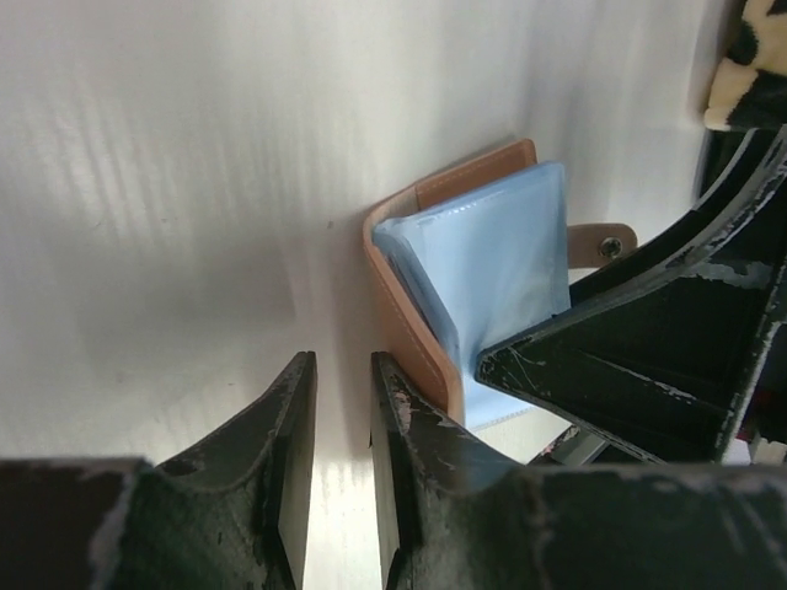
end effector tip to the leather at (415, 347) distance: 2.5 cm
